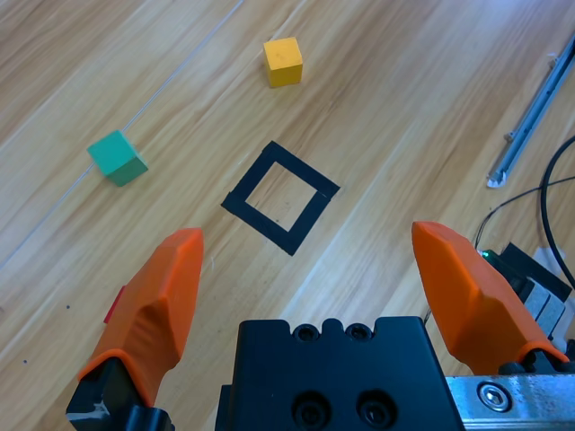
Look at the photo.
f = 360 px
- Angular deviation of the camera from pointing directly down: 13 deg
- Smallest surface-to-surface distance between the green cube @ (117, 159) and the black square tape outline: 9.4 cm
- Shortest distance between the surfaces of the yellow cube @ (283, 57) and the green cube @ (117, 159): 17.4 cm
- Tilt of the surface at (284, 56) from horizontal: 1 deg
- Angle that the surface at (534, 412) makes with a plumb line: 54 deg
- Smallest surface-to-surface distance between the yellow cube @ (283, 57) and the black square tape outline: 6.9 cm
